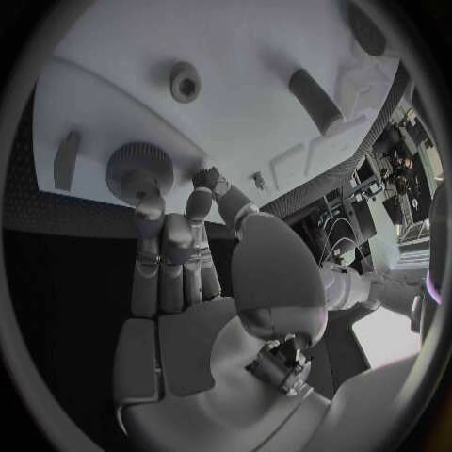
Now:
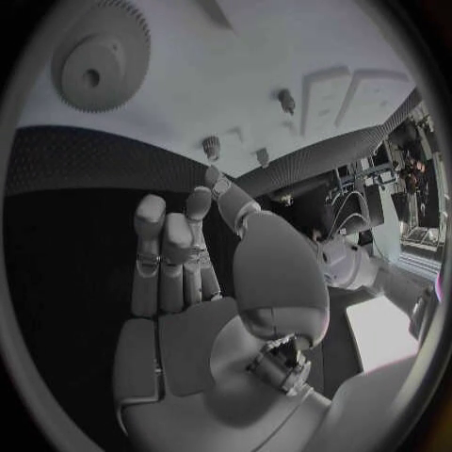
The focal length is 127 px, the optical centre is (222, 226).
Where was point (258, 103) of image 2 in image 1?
[239, 183]
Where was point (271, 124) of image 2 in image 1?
[251, 191]
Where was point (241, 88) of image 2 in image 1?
[226, 179]
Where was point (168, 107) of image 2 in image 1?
[179, 195]
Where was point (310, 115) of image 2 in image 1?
[280, 178]
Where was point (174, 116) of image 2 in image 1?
[183, 199]
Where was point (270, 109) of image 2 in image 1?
[248, 184]
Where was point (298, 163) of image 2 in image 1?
[282, 204]
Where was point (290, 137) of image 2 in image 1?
[269, 193]
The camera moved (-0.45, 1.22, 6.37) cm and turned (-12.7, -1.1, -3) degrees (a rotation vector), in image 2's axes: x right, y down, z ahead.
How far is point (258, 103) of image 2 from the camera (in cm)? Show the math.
Match in image 1: (239, 183)
Lens distortion: too large to triangulate
Depth ≈ 10.2 cm
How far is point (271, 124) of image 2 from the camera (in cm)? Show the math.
Match in image 1: (251, 191)
Lens distortion: too large to triangulate
Depth ≈ 13.9 cm
